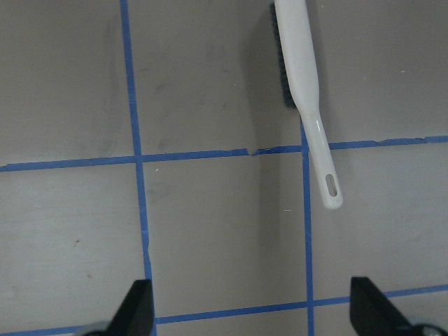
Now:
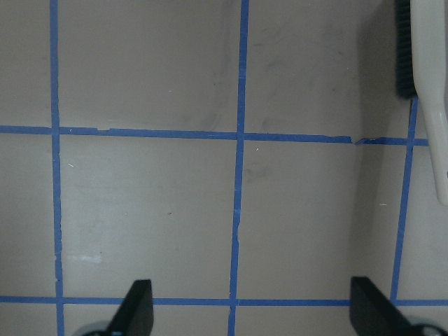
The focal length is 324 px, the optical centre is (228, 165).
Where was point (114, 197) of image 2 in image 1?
[19, 231]
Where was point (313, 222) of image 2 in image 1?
[221, 235]
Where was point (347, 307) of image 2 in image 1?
[266, 313]
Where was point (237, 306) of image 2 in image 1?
[158, 325]
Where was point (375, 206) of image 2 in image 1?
[279, 212]
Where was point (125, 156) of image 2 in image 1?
[25, 190]
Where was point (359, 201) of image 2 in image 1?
[263, 210]
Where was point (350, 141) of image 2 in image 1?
[246, 153]
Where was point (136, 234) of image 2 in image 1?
[46, 266]
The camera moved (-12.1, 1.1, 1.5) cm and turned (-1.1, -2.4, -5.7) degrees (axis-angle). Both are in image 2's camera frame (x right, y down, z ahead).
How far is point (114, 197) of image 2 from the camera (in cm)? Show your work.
In image 1: (19, 231)
Lens distortion: small
Corrected for the turn = (19, 231) rotated by (1.1, 2.4, 5.7) degrees = (33, 203)
Shift in x = 33 − 114 = -81 px
Pixels from centre = 33 − 228 = -195 px
Depth = (focal length × move right − pixels from centre × move ahead) / shift = (324 × (-12.1) − (-195) × 1.5) / (-81) = (-3920.4 − (-292.5)) / (-81) = -3627.9 / (-81) = 44.8 cm
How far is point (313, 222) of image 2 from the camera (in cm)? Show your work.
In image 1: (221, 235)
Lens distortion: small
Corrected for the turn = (221, 235) rotated by (1.1, 2.4, 5.7) degrees = (228, 228)
Shift in x = 228 − 313 = -85 px
Pixels from centre = 228 − 228 = 0 px
Depth = (focal length × move right − pixels from centre × move ahead) / shift = (324 × (-12.1) − 0 × 1.5) / (-85) = (-3920.4 − 0) / (-85) = -3920.4 / (-85) = 46.1 cm
